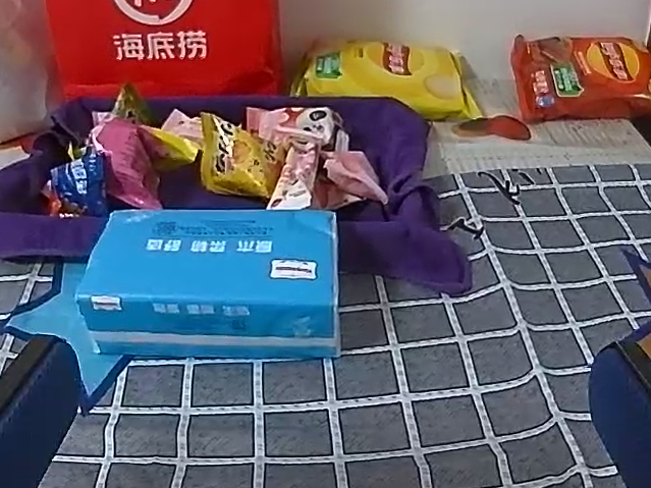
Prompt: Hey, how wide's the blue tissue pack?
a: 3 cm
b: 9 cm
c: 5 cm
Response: b: 9 cm

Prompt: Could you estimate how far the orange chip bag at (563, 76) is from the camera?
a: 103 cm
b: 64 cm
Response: b: 64 cm

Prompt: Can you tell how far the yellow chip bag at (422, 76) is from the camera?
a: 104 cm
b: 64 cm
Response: b: 64 cm

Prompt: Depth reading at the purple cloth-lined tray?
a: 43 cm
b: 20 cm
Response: a: 43 cm

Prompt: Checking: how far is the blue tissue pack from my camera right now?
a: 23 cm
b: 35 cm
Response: b: 35 cm

